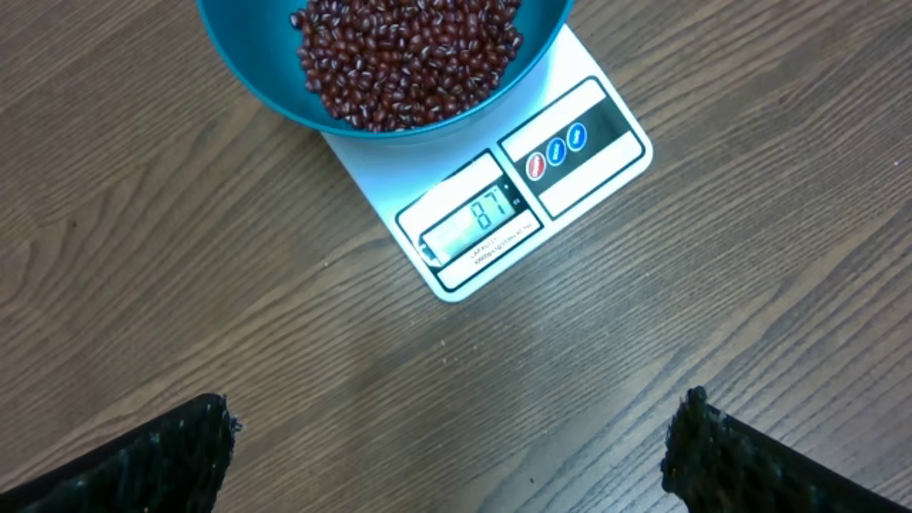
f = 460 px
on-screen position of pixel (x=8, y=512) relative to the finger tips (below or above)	below
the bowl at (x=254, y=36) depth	22.6 cm
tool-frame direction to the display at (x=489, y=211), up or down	down
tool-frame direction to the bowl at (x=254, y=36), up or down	up
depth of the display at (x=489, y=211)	26.7 cm
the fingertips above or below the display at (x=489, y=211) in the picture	below
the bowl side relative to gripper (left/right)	left
